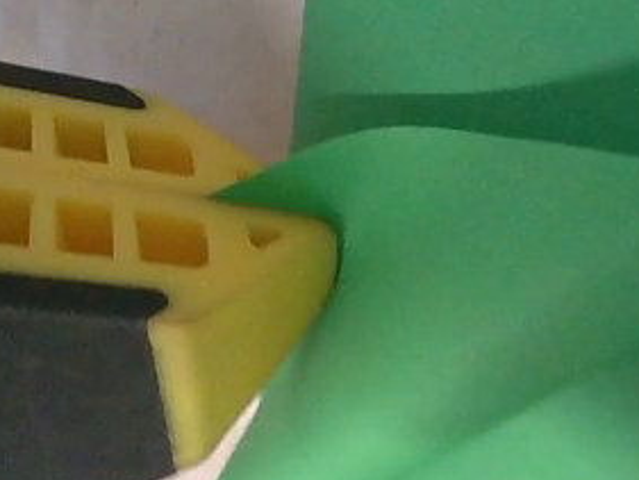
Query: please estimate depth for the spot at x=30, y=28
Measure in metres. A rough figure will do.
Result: It's about 0.20 m away.
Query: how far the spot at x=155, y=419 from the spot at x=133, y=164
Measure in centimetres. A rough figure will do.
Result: It comes to 4 cm.
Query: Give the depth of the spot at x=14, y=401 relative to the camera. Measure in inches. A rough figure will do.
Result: 4 in.
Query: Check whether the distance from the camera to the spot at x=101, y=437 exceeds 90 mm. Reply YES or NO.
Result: YES
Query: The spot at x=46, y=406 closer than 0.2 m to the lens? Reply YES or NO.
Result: YES
